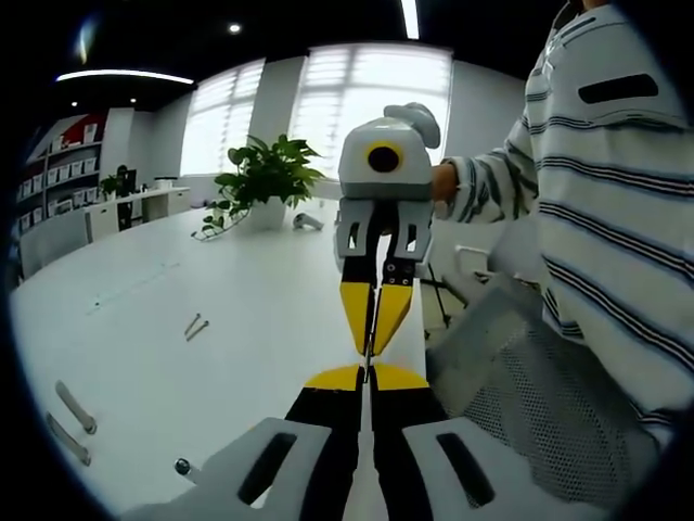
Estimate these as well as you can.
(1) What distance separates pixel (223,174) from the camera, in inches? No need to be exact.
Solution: approximately 26 inches
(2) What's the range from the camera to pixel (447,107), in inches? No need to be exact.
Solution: approximately 74 inches
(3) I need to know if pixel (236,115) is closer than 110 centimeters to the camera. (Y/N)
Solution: N
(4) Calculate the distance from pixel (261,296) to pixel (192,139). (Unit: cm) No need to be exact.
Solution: approximately 395 centimeters
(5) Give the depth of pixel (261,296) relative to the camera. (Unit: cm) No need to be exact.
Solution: approximately 39 centimeters
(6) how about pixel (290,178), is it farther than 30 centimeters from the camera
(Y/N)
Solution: Y
